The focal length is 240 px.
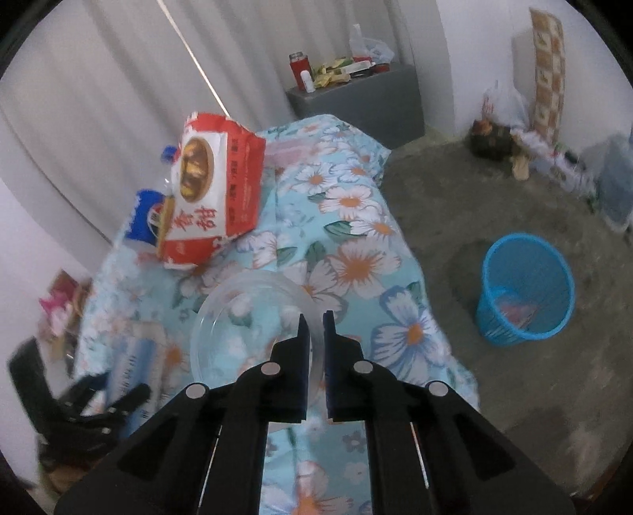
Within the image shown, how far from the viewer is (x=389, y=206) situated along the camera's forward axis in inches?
35.07

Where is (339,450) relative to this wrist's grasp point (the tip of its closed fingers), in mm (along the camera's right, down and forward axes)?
(16, 93, 2)

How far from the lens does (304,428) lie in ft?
0.486

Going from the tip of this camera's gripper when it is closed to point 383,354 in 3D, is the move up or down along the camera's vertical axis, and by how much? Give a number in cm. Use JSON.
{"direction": "down", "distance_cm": 3.0}

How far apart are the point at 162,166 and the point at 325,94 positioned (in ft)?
2.814

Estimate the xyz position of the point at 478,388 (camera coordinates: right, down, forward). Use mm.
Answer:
(424, 322, 460)

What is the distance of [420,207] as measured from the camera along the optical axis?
837 millimetres

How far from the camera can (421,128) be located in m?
1.032

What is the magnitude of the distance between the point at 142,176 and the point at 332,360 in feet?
4.461

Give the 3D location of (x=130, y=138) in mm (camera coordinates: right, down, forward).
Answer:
(-891, -604, 818)

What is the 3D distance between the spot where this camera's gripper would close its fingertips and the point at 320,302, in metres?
0.075

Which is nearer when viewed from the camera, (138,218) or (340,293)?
(340,293)

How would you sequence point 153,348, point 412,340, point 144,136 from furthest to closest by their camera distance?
point 144,136, point 153,348, point 412,340

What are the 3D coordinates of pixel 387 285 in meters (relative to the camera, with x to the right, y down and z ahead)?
(0.060, 0.019, 0.193)

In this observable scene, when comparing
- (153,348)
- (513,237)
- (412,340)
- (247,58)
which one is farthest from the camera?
(247,58)

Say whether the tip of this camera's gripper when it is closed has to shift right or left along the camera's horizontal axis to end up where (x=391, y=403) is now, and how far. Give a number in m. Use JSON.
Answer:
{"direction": "right", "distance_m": 0.020}

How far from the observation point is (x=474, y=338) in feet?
1.758

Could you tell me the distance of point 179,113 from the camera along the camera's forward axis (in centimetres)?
83.6

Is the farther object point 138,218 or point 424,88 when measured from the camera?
point 424,88

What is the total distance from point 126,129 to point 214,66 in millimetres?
515

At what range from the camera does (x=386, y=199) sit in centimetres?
91.5

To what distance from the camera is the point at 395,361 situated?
158 millimetres

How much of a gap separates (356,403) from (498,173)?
1152mm

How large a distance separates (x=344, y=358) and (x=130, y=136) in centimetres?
132.4

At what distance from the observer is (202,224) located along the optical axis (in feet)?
0.741

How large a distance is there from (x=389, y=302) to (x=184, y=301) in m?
0.218

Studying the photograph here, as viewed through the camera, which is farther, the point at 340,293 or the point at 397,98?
the point at 397,98
